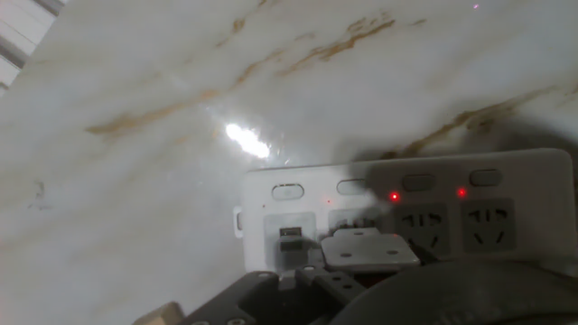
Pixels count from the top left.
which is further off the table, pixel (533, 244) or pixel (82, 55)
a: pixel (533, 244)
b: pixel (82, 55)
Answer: a
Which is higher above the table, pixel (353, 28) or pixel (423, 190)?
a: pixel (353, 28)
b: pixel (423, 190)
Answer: b
